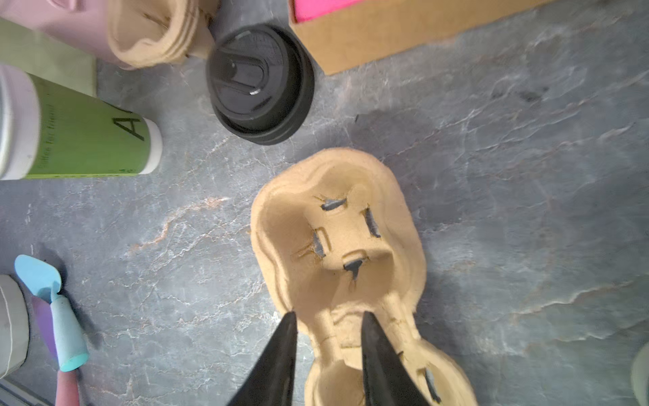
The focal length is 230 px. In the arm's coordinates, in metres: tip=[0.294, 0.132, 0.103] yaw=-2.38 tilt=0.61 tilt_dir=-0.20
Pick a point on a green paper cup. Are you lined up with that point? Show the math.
Green paper cup: pixel (66, 136)
Spot straight below the gripper: (364, 273)
Error right in the image: about -0.227 m
Error up in the image: about 0.099 m
Image right, in the arm's axes = (cos(yaw), sin(yaw)) = (cos(-2.38), sin(-2.38)) = (-0.724, -0.690)
Image up, in the arm's axes = (-sin(yaw), cos(yaw)) = (0.690, -0.724)
Move = error right * image right + error up * image up = -0.227 * (-0.724, -0.690) + 0.099 * (0.690, -0.724) = (0.233, 0.085) m
Target = tip + move = (0.294, 0.132) + (0.233, 0.085) = (0.527, 0.217) m
Length of the move = sqrt(0.233^2 + 0.085^2) = 0.248 m
Lined up (within 0.02 m)? 0.248 >= 0.02, so no
